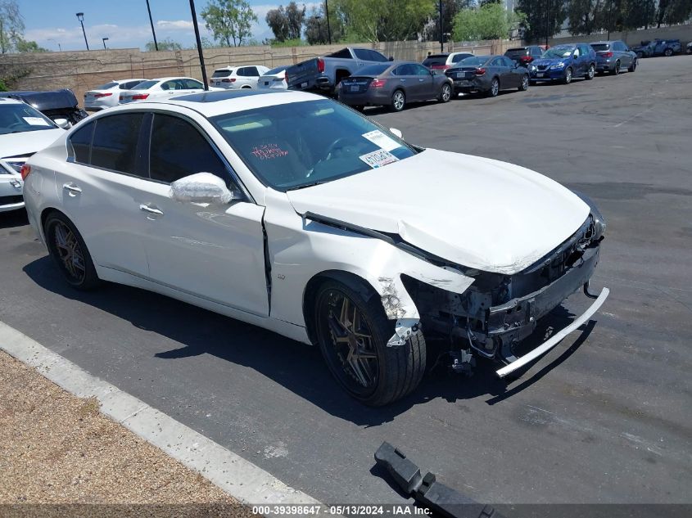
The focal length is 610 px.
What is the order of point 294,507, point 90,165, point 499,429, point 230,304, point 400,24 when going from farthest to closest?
point 400,24
point 90,165
point 230,304
point 499,429
point 294,507

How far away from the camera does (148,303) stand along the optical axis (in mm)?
5492

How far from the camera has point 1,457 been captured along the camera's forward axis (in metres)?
3.40

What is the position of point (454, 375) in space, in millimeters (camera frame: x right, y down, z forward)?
(693, 745, 3926)

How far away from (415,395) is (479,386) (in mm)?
407

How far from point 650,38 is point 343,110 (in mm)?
74430

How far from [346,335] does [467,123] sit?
43.5ft

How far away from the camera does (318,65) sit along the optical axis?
21391 millimetres

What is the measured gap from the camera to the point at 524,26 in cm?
7875

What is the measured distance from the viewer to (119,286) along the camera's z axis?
5949 millimetres

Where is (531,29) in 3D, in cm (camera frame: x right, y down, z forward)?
(2371, -2935, 7812)

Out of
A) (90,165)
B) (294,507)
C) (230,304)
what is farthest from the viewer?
(90,165)

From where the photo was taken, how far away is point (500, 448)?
3.23 m

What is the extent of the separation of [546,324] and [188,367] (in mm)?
2555

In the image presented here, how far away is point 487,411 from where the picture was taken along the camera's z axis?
3553 mm

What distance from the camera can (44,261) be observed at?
6914 millimetres

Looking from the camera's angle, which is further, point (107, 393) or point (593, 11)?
point (593, 11)

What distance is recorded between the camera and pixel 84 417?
12.1ft

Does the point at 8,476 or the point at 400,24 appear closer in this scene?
the point at 8,476

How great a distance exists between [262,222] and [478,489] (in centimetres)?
197

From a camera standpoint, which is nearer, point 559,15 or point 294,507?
point 294,507

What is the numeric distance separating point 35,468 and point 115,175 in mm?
2408

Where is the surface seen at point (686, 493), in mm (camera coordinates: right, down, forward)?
(1563, 1075, 2811)
